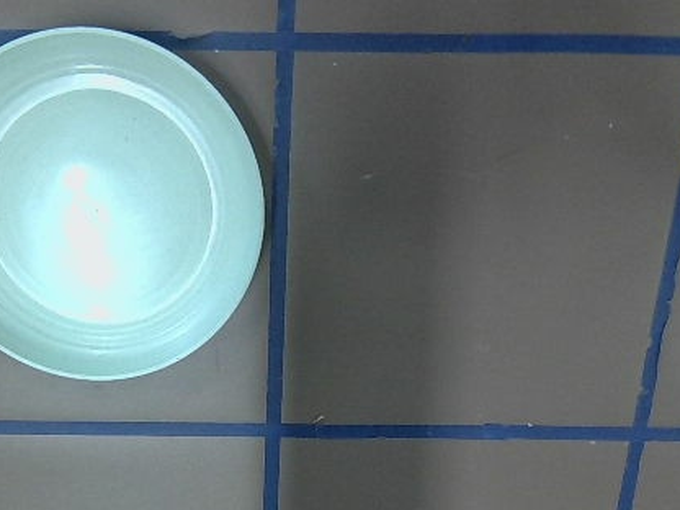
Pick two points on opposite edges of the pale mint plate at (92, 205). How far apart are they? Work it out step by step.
Real span ~ 19.7 cm
Edges: (89, 28), (89, 378)
Span in the image = 378 - 28 = 350 px
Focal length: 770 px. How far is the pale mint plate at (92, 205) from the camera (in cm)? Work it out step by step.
Distance = focal length * real span / span in the image = 770 * 19.7 / 350 = 43.3 cm
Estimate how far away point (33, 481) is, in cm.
51.5
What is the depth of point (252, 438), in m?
0.50
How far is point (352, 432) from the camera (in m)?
0.50
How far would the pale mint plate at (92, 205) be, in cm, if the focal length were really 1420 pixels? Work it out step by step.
Distance = focal length * real span / span in the image = 1420 * 19.7 / 350 = 79.9 cm
